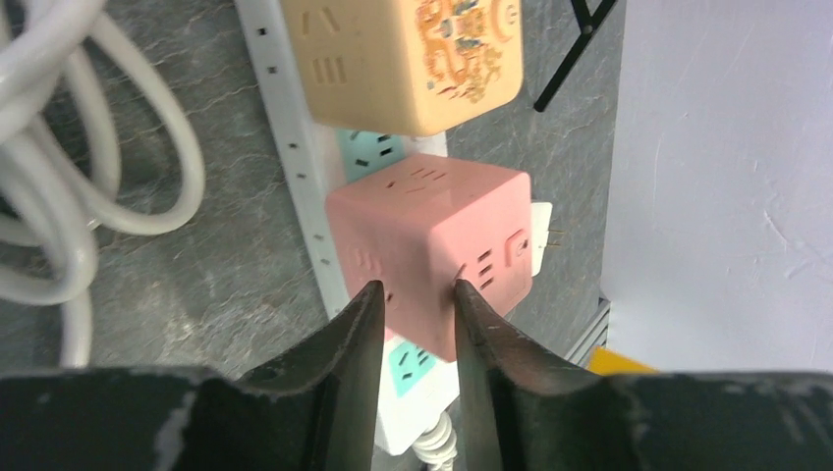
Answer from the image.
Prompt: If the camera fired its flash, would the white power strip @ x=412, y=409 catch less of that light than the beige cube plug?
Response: yes

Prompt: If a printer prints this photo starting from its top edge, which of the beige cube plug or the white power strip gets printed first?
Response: the beige cube plug

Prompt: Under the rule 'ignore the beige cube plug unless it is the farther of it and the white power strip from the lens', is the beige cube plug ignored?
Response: yes

